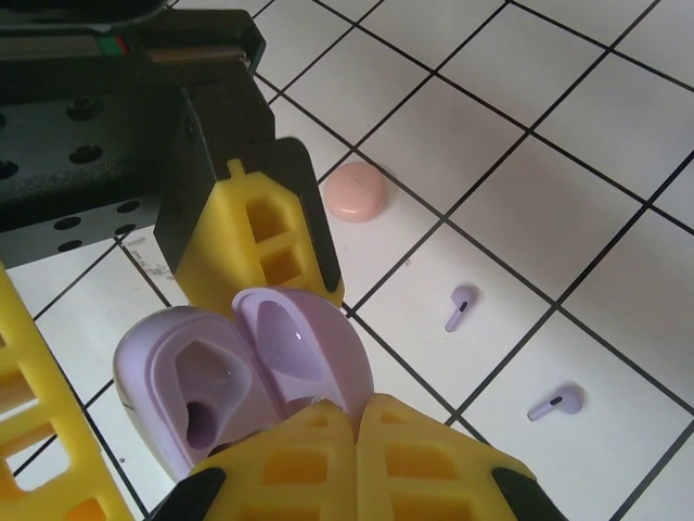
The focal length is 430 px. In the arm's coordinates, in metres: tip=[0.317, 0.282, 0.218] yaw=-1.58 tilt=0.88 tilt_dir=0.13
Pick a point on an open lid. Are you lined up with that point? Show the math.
Open lid: at (298, 347)
Going straight down, the gripper lands at: (408, 437)
Error right in the image ~ -0.010 m
Error up in the image ~ 0.015 m
Image right, in the arm's axes = (cos(yaw), sin(yaw)) = (cos(-1.58), sin(-1.58)) = (-0.009, -1.000)
Image up, in the arm's axes = (-sin(yaw), cos(yaw)) = (1.000, -0.009)
Move = error right * image right + error up * image up = -0.010 * (-0.009, -1.000) + 0.015 * (1.000, -0.009) = (0.015, 0.010) m
Target = tip + move = (0.317, 0.282) + (0.015, 0.010) = (0.332, 0.292) m
Distance to move = sqrt(0.015**2 + 0.010**2) = 0.018 m
Lined up (within 0.02 m)? 0.018 < 0.02, so yes
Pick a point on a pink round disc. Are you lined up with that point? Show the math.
Pink round disc: at (355, 192)
Going straight down, the gripper lands at: (408, 437)
Error right in the image ~ -0.028 m
Error up in the image ~ 0.175 m
Image right, in the arm's axes = (cos(yaw), sin(yaw)) = (cos(-1.58), sin(-1.58)) = (-0.009, -1.000)
Image up, in the arm's axes = (-sin(yaw), cos(yaw)) = (1.000, -0.009)
Move = error right * image right + error up * image up = -0.028 * (-0.009, -1.000) + 0.175 * (1.000, -0.009) = (0.175, 0.026) m
Target = tip + move = (0.317, 0.282) + (0.175, 0.026) = (0.492, 0.308) m
Distance to move = sqrt(0.175**2 + 0.026**2) = 0.177 m
Lined up (within 0.02 m)? 0.177 >= 0.02, so no
